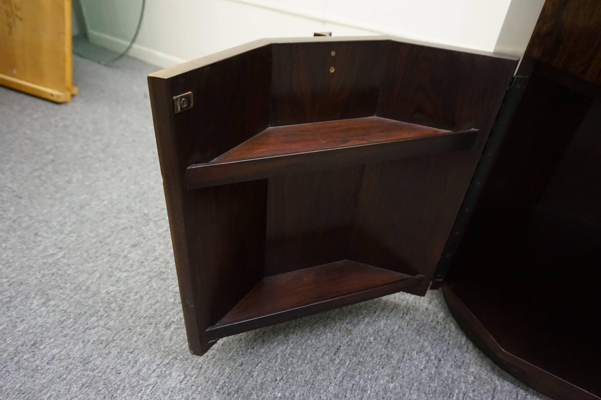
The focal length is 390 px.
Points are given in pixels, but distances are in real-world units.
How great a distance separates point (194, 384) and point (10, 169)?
1.09 meters

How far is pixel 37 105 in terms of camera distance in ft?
5.80

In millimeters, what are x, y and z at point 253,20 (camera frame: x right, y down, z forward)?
(-204, -785, 1716)

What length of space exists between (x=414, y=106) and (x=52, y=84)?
1.74 meters

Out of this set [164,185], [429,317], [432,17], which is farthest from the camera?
[432,17]

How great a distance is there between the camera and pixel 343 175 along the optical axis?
2.77 feet

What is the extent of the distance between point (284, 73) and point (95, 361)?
74cm

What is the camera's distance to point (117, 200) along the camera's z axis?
1325 mm

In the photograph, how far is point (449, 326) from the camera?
1.01 m

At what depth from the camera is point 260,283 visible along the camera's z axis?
35.1 inches

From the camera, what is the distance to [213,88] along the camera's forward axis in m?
0.55

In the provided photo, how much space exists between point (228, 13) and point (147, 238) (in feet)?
3.68

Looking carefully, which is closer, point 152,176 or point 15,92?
point 152,176

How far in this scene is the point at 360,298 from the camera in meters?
0.89

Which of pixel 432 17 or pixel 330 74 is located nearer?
pixel 330 74

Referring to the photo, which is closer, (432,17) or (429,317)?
(429,317)

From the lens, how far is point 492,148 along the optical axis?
2.70ft

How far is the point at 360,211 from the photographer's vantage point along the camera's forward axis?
3.03ft

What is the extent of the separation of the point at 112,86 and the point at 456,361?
1950mm

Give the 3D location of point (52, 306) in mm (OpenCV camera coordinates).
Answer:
(-617, 266, 975)

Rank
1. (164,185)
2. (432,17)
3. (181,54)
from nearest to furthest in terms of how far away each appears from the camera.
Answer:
(164,185) → (432,17) → (181,54)

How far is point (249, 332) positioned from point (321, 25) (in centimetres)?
117

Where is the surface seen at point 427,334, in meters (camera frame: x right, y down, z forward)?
(0.32, 0.34, 0.99)
